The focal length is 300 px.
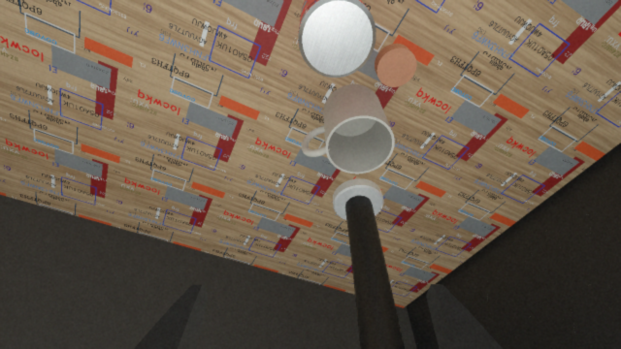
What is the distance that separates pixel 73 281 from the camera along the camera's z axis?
50.6 centimetres

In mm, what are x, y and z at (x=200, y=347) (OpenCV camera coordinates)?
(-188, 296, 520)

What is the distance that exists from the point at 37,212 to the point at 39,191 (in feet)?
0.141

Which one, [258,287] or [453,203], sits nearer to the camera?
[453,203]

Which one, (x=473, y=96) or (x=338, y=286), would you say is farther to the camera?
(x=338, y=286)

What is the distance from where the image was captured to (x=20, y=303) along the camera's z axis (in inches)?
17.92

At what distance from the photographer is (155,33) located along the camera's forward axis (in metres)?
0.385

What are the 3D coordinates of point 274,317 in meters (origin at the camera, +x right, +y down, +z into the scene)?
(-0.074, 0.291, 0.618)

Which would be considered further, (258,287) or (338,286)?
(338,286)

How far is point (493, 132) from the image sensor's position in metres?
0.472

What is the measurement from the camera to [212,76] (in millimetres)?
418

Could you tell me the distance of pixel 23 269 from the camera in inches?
19.21

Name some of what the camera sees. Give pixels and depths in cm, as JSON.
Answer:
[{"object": "cylinder", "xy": [395, 65], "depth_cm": 38.8}, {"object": "mug", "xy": [355, 136], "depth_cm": 47.1}, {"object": "can", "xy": [336, 36], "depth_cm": 28.4}]

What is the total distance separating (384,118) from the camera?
369mm

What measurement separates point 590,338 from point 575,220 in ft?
0.592

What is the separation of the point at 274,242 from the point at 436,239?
0.336 metres

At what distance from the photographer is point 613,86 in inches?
16.81

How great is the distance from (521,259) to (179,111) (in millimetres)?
654
